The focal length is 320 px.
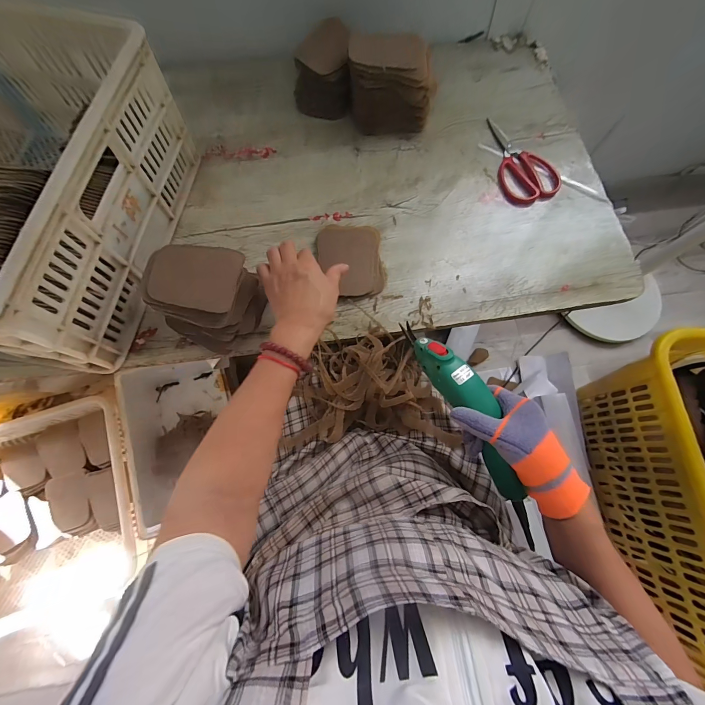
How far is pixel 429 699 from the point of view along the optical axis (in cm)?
16.5

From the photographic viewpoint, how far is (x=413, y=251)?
53.1cm

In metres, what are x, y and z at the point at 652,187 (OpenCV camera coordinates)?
(1.227, -0.675, 1.327)

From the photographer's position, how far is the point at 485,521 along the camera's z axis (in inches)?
13.95

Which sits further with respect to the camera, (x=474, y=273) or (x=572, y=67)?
(x=572, y=67)

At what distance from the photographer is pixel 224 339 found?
434 mm

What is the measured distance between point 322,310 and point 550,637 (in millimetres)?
331

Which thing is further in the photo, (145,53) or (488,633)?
(145,53)

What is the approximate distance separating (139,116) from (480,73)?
0.656 metres

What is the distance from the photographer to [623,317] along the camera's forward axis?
110.8 centimetres

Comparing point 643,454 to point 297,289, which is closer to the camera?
point 297,289

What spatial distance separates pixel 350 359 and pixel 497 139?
506 millimetres

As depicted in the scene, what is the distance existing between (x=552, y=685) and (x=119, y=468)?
0.891 m

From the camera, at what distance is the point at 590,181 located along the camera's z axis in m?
0.576

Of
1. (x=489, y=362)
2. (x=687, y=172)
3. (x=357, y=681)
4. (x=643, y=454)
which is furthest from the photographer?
(x=687, y=172)

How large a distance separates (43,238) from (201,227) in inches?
9.66

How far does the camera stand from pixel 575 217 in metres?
0.560

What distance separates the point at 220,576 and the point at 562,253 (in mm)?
627

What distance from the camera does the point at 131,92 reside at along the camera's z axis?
1.365ft

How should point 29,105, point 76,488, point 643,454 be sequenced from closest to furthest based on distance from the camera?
1. point 29,105
2. point 643,454
3. point 76,488

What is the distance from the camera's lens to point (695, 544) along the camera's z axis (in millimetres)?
615

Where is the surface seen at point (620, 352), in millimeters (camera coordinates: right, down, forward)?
(900, -1, 1091)

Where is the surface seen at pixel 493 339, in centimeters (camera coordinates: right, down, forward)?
(47.9, -4.3, 110.1)
